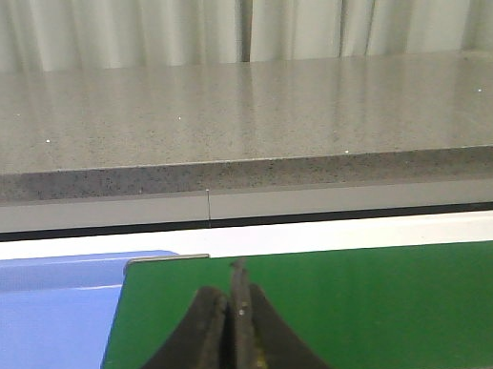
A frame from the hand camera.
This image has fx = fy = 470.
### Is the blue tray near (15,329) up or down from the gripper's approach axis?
down

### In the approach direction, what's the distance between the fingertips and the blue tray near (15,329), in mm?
291

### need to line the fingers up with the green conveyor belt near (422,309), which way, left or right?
right

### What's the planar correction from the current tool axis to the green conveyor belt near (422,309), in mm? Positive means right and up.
[153, -126]

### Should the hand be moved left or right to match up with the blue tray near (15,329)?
left

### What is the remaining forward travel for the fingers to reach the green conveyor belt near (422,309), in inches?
8.4

